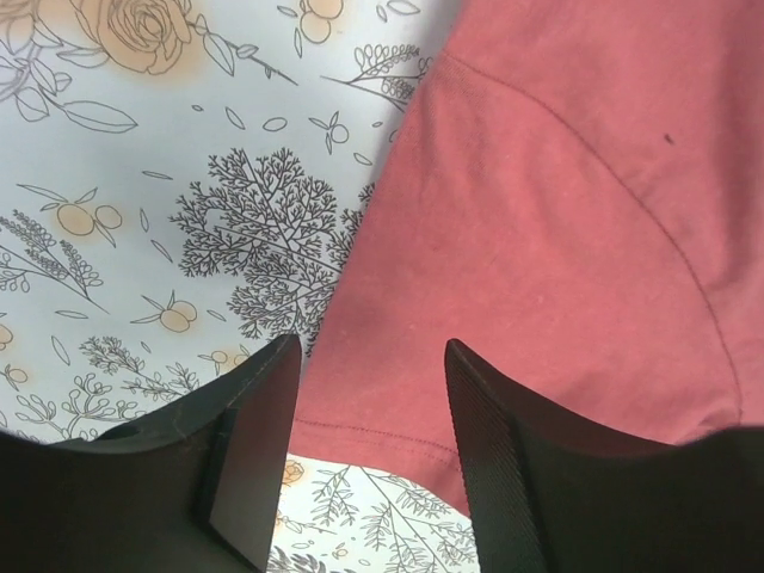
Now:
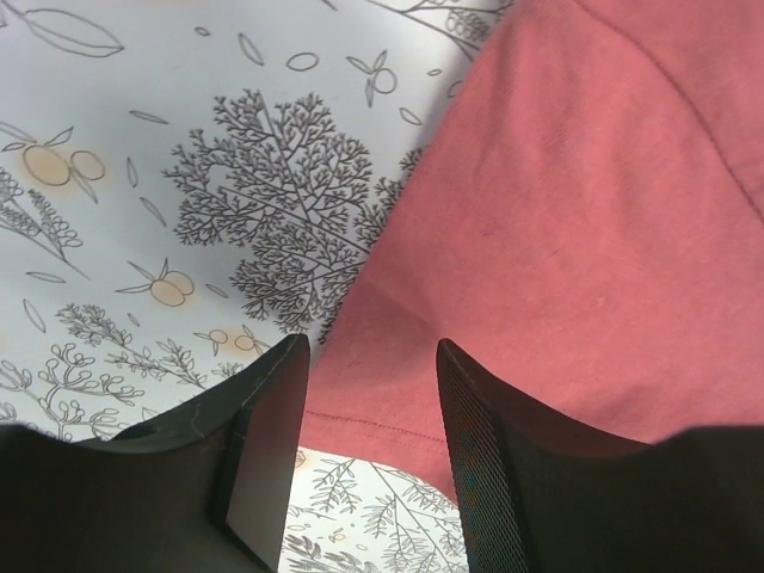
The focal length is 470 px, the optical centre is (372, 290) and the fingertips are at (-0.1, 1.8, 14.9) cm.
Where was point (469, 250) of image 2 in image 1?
[424, 262]
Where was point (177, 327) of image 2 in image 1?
[183, 351]
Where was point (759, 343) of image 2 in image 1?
[682, 324]
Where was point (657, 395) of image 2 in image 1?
[606, 380]
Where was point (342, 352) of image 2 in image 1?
[326, 362]
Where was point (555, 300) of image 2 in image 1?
[502, 300]
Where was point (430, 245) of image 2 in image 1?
[391, 261]
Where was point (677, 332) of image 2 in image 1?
[611, 321]
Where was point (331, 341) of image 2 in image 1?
[316, 353]
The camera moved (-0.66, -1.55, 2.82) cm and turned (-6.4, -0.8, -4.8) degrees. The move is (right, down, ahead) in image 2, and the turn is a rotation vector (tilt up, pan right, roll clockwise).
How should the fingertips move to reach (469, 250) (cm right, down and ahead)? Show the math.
Same point in image 1: (424, 262)
Lens distortion: small
Without the rotation = (424, 262) rotated by (6.4, 0.8, 4.8) degrees = (436, 214)
Disparity in y = 214 - 250 = -36 px
Pixels from centre = 214 - 290 = -76 px
Depth = (focal length * move down - pixels from centre * move ahead) / disparity = (470 * (-1.55) - (-76) * 2.82) / (-36) = (-728.5 - (-214.32)) / (-36) = -514.18 / (-36) = 14.3 cm
Right of the camera = (x - centre x) * depth / focal length = (469 - 372) * 14.3 / 470 = 3.0 cm
Down from the camera = (y - centre y) * depth / focal length = (250 - 290) * 14.3 / 470 = -1.2 cm
Offset = (right, down, depth) - fingertips = (3.0, -1.2, 14.3) - (-0.1, 1.8, 14.9) = (3.1, -3.0, -0.6) cm
If I closed now, would that point be between the fingertips? no
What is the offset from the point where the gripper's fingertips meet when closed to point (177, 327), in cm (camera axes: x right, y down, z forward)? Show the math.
Same point in image 1: (183, 351)
Lens distortion: small
Without the rotation = (183, 351) rotated by (6.4, 0.8, 4.8) degrees = (190, 283)
Disparity in y = 283 - 327 = -44 px
Pixels from centre = 283 - 290 = -7 px
Depth = (focal length * move down - pixels from centre * move ahead) / disparity = (470 * (-1.55) - (-7) * 2.82) / (-44) = (-728.5 - (-19.74)) / (-44) = -708.76 / (-44) = 16.1 cm
Right of the camera = (x - centre x) * depth / focal length = (177 - 372) * 16.1 / 470 = -6.7 cm
Down from the camera = (y - centre y) * depth / focal length = (327 - 290) * 16.1 / 470 = 1.3 cm
Offset = (right, down, depth) - fingertips = (-6.7, 1.3, 16.1) - (-0.1, 1.8, 14.9) = (-6.6, -0.5, 1.2) cm
If I closed now, would that point be between the fingertips? no
